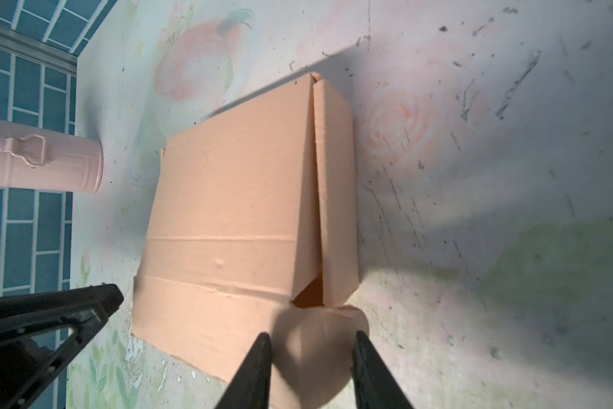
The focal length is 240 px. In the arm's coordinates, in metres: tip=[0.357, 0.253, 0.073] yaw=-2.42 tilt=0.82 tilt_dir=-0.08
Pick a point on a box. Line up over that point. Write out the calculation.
Box: at (250, 265)
Where the gripper would land: (305, 344)
Offset right in the image ≈ -0.029 m
Offset up in the image ≈ 0.027 m
Image right, in the arm's axes = (cos(yaw), sin(yaw)) = (cos(-2.42), sin(-2.42)) = (-0.751, -0.661)
Image up, in the arm's axes = (-sin(yaw), cos(yaw)) = (0.661, -0.751)
Move = offset right × image right + offset up × image up = -0.029 × (-0.751, -0.661) + 0.027 × (0.661, -0.751) = (0.040, -0.001) m
New position = tip + move = (0.357, 0.253) + (0.040, -0.001) = (0.397, 0.252) m
Length of the move = √(0.040² + (-0.001)²) = 0.040 m
Already lined up (within 0.02 m)? 0.040 ≥ 0.02, so no
